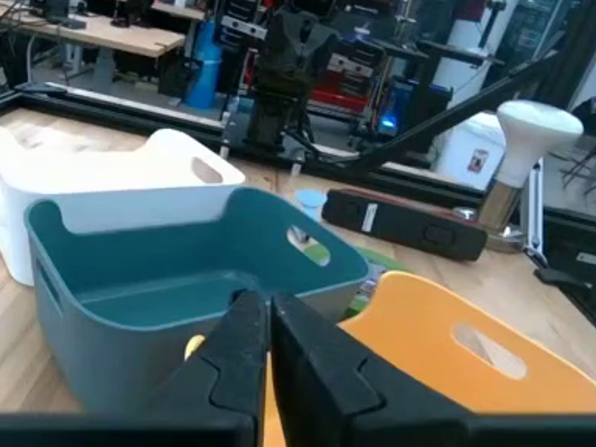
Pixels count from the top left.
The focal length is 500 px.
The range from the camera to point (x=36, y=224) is 292 millimeters.
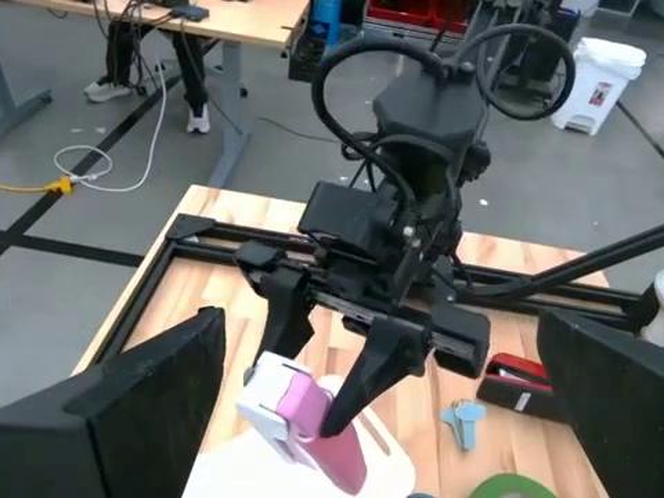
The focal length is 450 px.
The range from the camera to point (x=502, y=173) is 2799 millimeters.
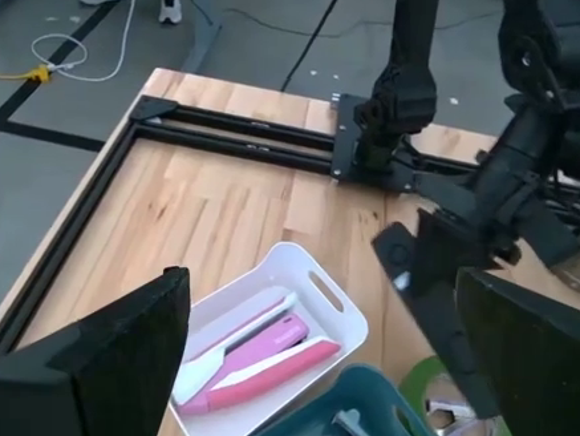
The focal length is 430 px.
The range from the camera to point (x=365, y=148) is 629 millimeters.
